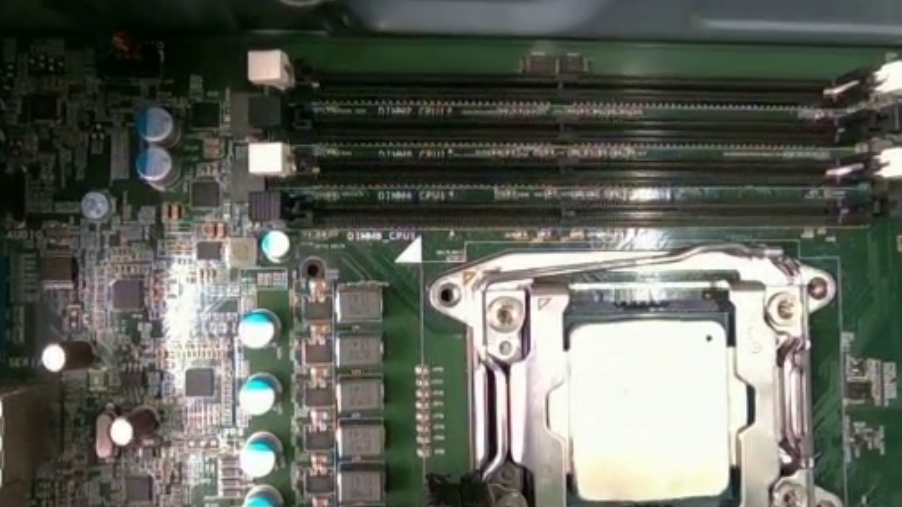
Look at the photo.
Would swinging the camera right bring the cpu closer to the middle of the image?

yes

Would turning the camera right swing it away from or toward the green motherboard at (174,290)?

away from

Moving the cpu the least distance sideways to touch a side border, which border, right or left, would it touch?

right

